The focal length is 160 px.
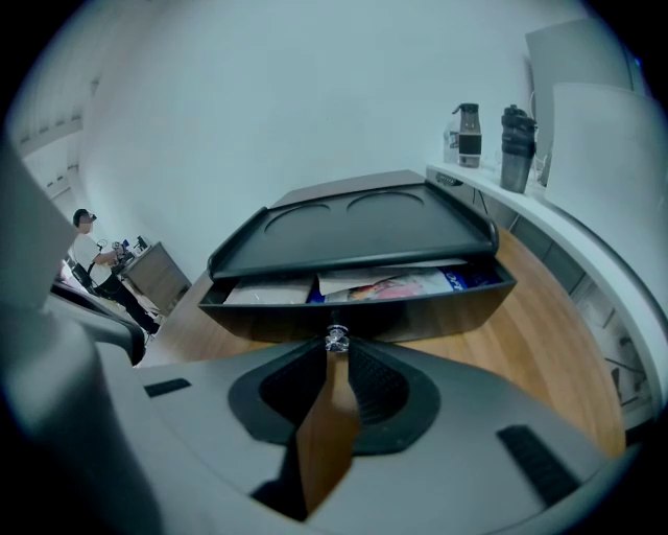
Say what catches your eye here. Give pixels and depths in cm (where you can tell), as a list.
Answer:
- small clear knob (336, 336)
- drawer (439, 308): 10.2 cm

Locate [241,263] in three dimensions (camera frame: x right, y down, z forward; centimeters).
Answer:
(-9.2, 0.1, 14.0)

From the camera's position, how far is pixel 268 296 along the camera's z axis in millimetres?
134

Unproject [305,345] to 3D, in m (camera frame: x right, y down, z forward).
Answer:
(-0.020, 0.052, 0.091)

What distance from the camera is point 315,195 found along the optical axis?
0.55m

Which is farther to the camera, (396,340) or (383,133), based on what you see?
(383,133)

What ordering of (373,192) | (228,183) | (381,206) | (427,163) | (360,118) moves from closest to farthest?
(381,206)
(373,192)
(360,118)
(427,163)
(228,183)

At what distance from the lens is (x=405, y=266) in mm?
116

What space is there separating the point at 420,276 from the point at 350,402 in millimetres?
111

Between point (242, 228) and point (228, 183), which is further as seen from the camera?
point (228, 183)

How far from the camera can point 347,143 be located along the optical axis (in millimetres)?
590

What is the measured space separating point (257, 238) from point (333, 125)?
0.67 m

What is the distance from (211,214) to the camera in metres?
0.87

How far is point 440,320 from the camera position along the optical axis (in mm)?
108

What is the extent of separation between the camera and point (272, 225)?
0.602ft

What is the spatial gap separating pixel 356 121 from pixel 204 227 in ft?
3.84

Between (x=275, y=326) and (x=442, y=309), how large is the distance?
13.3cm

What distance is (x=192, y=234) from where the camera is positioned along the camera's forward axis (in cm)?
98.5
